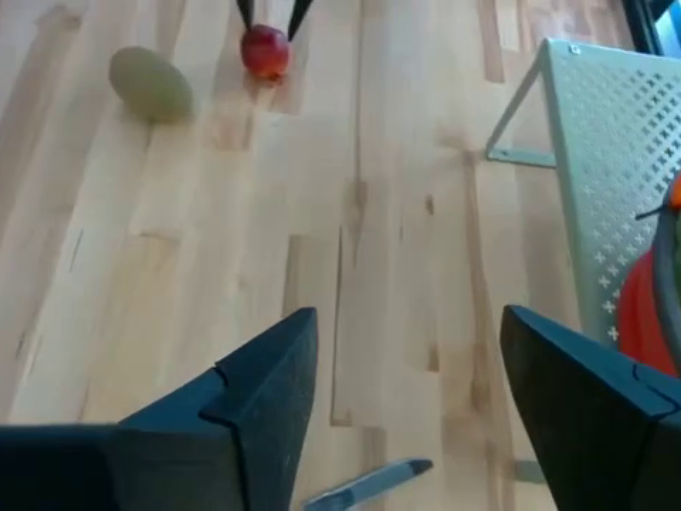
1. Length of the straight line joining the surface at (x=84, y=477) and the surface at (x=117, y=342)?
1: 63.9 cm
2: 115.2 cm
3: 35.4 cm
3
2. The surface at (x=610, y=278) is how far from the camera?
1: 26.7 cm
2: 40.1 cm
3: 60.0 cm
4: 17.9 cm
1
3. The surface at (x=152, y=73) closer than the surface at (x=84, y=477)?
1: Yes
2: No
2
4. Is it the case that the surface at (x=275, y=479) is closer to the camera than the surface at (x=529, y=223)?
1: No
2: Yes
2
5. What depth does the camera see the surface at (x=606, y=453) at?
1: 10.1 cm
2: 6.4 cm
2
